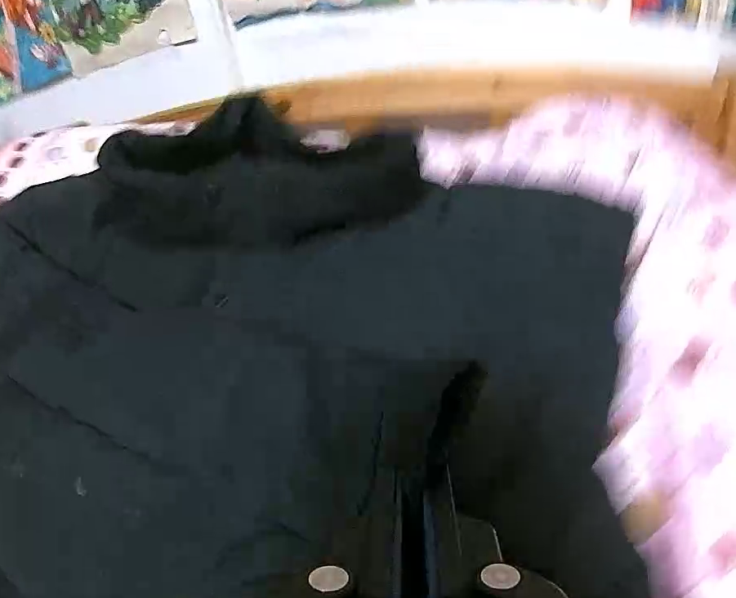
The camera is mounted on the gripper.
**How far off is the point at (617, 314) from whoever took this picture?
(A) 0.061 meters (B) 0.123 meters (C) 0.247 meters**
C

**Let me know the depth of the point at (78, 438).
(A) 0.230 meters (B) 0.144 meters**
A

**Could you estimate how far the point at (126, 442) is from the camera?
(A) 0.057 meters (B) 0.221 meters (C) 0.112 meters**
B

